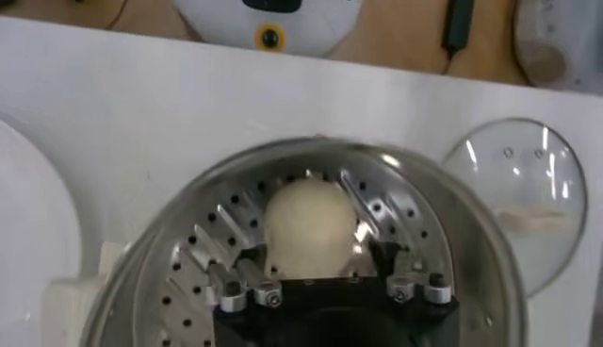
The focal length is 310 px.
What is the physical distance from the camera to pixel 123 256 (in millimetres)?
170

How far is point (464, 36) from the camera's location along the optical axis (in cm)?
121.6

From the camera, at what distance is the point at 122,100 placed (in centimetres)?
35.3

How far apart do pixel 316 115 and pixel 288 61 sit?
7.5cm

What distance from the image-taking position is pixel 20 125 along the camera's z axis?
33.2cm

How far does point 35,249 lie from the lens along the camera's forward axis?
349 mm

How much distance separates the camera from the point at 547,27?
1240 mm

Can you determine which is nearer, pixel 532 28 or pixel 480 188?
pixel 480 188

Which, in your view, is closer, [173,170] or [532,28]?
[173,170]

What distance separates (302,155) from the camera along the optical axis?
256 millimetres

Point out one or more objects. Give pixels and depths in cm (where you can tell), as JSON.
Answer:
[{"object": "steamer", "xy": [452, 217]}, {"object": "lid", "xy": [528, 208], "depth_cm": 46.5}]

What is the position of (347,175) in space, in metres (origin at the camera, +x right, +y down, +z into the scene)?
(0.037, -0.003, 0.267)

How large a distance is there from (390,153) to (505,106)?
1.230ft

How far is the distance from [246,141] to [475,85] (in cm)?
34.8

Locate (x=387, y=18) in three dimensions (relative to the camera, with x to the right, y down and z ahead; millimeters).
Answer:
(318, -611, 1173)

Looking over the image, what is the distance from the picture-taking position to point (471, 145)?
1.512ft

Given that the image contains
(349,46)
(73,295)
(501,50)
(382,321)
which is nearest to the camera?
(382,321)

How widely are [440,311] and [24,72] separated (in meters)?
0.44
